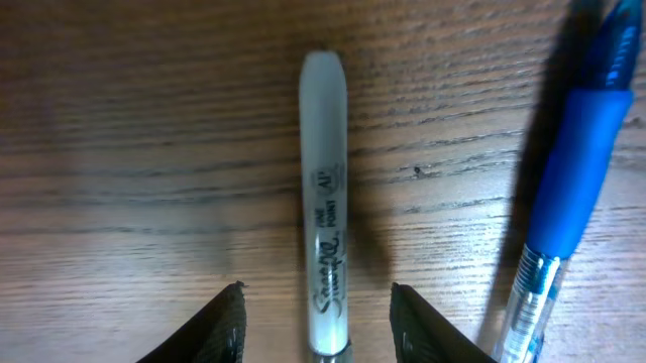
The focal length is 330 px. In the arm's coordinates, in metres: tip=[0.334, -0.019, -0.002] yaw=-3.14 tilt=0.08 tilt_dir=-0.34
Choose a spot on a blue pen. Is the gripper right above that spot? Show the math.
Blue pen: at (600, 99)
Spot straight below the gripper: (319, 300)
Error right in the picture ≈ 0.059 m
Error up in the picture ≈ 0.059 m
Picture right, in the arm's axes = (cos(yaw), sin(yaw)) = (cos(-3.14), sin(-3.14)) = (-1.000, -0.002)
Picture up, in the arm's axes = (-sin(yaw), cos(yaw)) = (0.002, -1.000)
Move = error right × picture right + error up × picture up = 0.059 × (-1.000, -0.002) + 0.059 × (0.002, -1.000) = (-0.059, -0.059) m
New position = tip + move = (0.334, -0.019) + (-0.059, -0.059) = (0.275, -0.078) m
Length of the move = √((-0.059)² + (-0.059)²) = 0.083 m
Lined up (within 0.02 m)? 0.083 ≥ 0.02, so no
